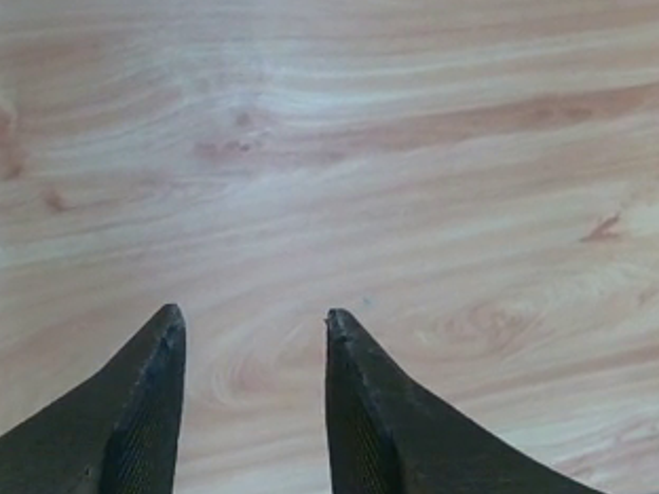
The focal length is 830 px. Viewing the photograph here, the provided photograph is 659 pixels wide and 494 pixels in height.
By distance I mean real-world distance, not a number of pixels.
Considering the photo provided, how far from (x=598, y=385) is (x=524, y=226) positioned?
11.3 cm

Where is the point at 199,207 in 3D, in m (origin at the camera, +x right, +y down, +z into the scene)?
(-0.052, -0.016, 0.324)

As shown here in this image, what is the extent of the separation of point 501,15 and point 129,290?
0.19 m

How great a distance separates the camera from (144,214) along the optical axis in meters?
0.32

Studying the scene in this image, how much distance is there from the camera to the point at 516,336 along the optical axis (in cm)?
41.5

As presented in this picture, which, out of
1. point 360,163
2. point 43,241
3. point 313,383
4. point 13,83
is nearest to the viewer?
point 13,83

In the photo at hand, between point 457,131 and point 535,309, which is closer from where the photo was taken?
point 457,131

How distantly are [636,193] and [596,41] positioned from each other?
8.3 cm

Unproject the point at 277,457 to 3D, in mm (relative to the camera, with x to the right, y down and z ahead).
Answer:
(-25, 97, 384)

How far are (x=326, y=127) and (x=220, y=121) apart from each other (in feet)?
0.15

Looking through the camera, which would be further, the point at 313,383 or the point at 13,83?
the point at 313,383

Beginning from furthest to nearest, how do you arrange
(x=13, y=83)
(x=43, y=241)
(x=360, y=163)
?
(x=360, y=163) > (x=43, y=241) > (x=13, y=83)

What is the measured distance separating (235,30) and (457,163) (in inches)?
4.63

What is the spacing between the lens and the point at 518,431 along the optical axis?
44.0 cm

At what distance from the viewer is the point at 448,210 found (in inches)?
14.64

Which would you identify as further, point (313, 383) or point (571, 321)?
point (571, 321)

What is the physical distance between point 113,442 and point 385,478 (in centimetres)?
2.8

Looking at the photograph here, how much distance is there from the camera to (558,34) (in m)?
0.36

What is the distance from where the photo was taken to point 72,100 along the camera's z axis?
289mm

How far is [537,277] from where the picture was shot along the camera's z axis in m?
0.41

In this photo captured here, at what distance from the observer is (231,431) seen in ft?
1.21

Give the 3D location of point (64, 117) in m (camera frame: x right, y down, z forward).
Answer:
(-0.096, -0.047, 0.290)

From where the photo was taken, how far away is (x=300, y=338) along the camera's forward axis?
365 millimetres
